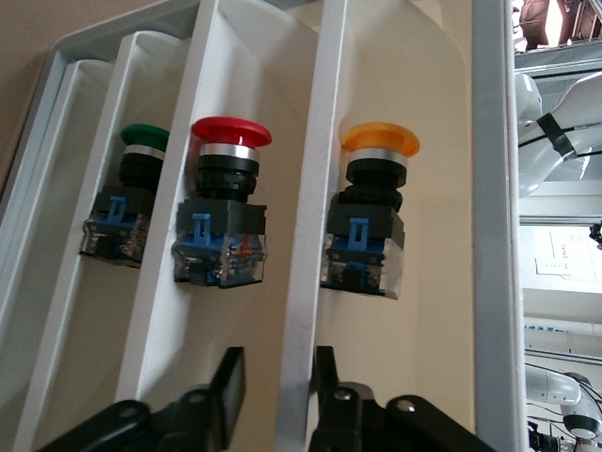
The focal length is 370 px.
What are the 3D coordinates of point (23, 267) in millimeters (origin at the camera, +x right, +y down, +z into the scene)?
(-174, 23, 224)

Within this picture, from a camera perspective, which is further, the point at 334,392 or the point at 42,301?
the point at 42,301

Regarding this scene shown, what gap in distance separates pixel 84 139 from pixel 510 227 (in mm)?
257

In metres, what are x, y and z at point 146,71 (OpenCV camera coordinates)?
(-0.098, -0.099, 0.226)

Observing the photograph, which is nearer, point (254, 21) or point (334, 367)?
point (334, 367)

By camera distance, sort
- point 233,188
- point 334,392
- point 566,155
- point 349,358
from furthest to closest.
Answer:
point 566,155 → point 349,358 → point 233,188 → point 334,392

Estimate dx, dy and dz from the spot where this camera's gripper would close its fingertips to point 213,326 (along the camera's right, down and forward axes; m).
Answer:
(-0.035, -0.014, 0.019)

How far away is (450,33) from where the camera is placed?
0.644ft

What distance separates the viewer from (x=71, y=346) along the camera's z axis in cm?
18.4

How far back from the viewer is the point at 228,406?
5.27 inches

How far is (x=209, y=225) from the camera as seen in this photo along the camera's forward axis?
0.161m

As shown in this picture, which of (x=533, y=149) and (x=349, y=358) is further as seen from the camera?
(x=533, y=149)

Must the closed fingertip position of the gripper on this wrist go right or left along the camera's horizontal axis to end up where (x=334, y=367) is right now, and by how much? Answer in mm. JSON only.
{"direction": "right", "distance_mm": 22}

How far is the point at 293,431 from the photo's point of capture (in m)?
0.126

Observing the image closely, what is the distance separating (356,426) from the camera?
96mm

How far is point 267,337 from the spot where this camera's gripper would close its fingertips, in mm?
25

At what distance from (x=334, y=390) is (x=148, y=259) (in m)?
0.096

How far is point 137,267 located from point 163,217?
0.198 ft

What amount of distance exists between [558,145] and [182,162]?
669 millimetres

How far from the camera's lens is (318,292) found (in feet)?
0.456

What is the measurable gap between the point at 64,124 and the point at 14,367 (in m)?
0.157

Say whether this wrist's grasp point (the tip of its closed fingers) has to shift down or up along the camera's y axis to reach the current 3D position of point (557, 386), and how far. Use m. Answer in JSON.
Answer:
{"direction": "down", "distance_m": 0.456}

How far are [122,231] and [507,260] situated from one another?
17.2cm

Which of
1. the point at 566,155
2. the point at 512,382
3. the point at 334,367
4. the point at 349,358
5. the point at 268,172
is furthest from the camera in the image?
the point at 566,155

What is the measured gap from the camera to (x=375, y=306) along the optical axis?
236 millimetres

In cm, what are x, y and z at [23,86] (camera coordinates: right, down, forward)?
(-18.8, -9.7, 24.3)

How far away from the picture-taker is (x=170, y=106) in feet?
0.746
